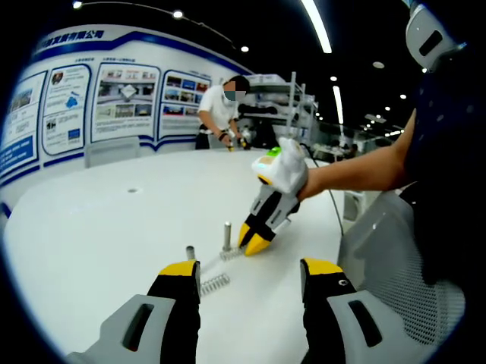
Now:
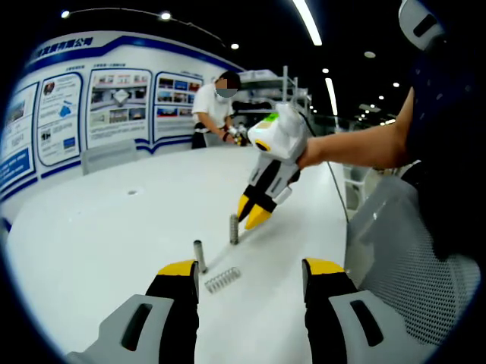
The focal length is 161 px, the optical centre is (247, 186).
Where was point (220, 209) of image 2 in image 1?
[217, 214]
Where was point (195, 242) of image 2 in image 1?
[188, 247]
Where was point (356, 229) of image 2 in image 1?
[349, 244]
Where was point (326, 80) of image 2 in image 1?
[334, 88]
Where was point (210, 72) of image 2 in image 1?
[219, 73]
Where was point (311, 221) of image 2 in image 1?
[306, 232]
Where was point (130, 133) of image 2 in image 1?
[135, 129]
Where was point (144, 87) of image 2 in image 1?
[152, 84]
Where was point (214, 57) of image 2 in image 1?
[224, 58]
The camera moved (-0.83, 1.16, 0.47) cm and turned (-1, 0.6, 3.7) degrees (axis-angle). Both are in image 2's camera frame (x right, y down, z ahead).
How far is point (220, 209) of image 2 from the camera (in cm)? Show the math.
Same point in image 1: (217, 214)
Lens distortion: small
Without the rotation = (217, 214) rotated by (1, -0.6, -3.7) degrees = (217, 213)
Shift in y = 213 - 209 = 4 px, too small to triangulate
Depth by eye: about 39.2 cm
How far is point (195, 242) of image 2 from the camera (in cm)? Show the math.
Same point in image 1: (188, 247)
Lens distortion: too large to triangulate
Depth by eye: about 19.0 cm
